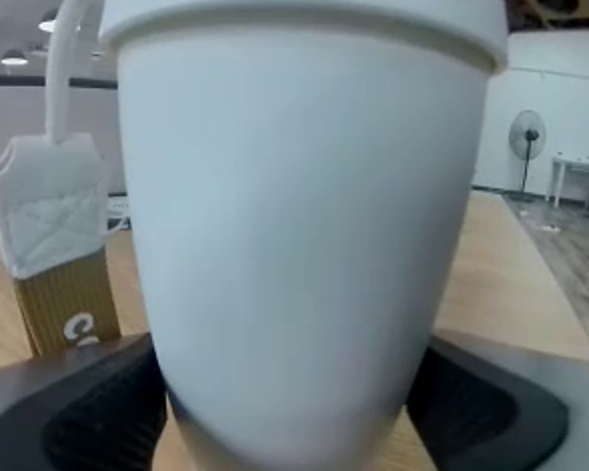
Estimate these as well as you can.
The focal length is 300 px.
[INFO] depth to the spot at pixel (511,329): 233 millimeters.
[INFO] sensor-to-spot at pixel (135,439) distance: 72 millimeters.
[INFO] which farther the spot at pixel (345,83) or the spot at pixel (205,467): The spot at pixel (205,467).
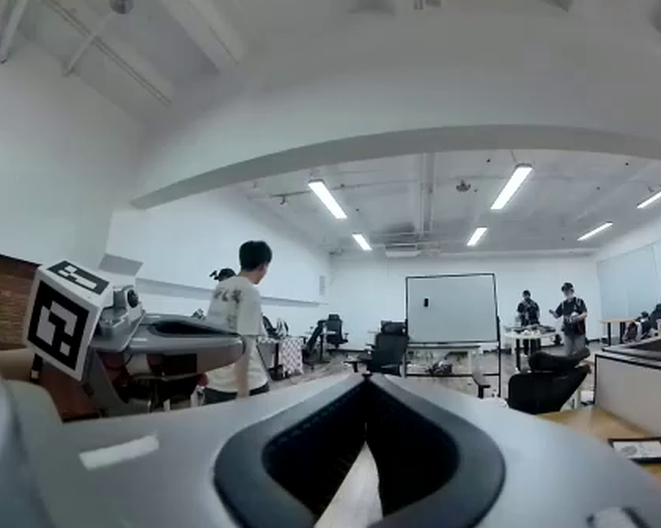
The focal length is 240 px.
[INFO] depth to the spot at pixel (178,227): 2971 millimeters.
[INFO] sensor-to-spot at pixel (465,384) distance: 3138 millimeters.
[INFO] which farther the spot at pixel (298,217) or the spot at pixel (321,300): The spot at pixel (321,300).
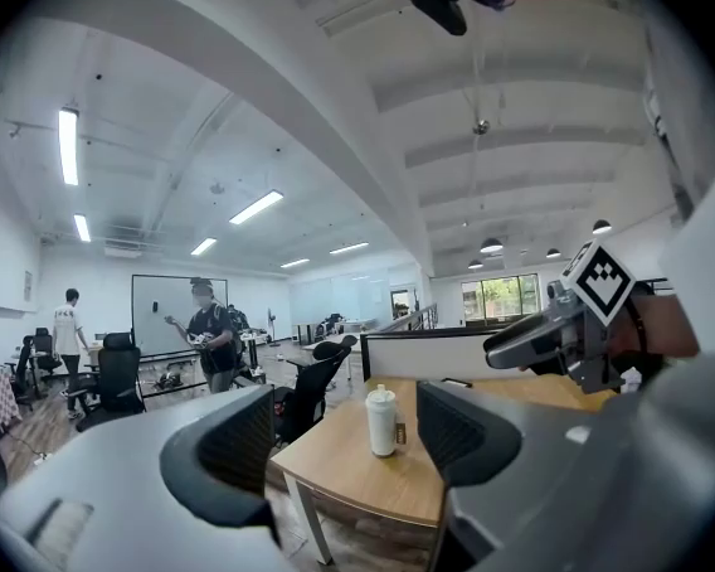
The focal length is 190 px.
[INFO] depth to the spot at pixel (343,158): 1102 millimeters.
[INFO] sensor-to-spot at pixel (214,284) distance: 2118 millimeters.
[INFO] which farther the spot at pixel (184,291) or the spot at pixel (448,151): The spot at pixel (448,151).
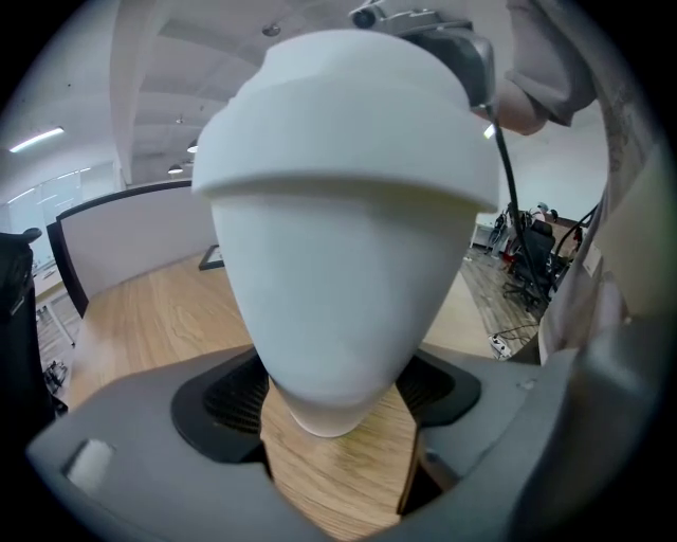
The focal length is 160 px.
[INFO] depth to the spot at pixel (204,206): 448 millimeters.
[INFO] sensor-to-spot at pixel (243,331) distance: 197 millimeters.
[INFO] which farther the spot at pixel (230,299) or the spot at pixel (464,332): The spot at pixel (230,299).
